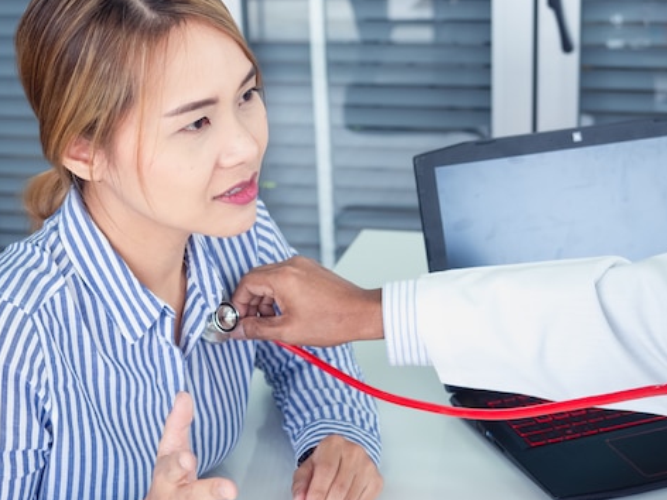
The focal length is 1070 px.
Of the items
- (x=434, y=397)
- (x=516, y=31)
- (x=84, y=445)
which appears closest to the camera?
(x=84, y=445)

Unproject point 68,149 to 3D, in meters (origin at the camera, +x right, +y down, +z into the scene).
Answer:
(-0.28, -0.11, 1.14)

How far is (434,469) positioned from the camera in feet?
3.98

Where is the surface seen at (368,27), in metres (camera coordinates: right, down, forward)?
(0.09, -0.59, 2.85)

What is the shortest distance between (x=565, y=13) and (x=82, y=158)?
174cm

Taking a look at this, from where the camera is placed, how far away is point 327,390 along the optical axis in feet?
4.37

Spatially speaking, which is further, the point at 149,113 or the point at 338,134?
the point at 338,134

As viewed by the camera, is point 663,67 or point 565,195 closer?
point 565,195

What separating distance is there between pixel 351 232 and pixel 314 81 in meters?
0.45

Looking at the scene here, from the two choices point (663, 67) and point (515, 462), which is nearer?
point (515, 462)

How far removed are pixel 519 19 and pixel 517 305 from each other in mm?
1612

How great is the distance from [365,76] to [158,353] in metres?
1.84

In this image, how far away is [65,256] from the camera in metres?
1.15

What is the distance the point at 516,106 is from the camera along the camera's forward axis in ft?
8.91

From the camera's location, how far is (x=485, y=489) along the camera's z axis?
3.81ft

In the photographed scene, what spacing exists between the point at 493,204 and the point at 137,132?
54cm

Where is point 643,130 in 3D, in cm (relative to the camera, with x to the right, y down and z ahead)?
(44, -17, 152)

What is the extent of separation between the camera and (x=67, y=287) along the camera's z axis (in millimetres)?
1115

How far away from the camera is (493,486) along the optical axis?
116cm

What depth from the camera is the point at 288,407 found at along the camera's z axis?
1326mm

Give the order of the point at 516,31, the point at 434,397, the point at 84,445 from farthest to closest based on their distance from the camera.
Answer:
the point at 516,31 → the point at 434,397 → the point at 84,445

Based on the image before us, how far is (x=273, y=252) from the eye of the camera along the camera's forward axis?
143 centimetres

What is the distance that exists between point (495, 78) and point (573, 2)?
0.27 metres
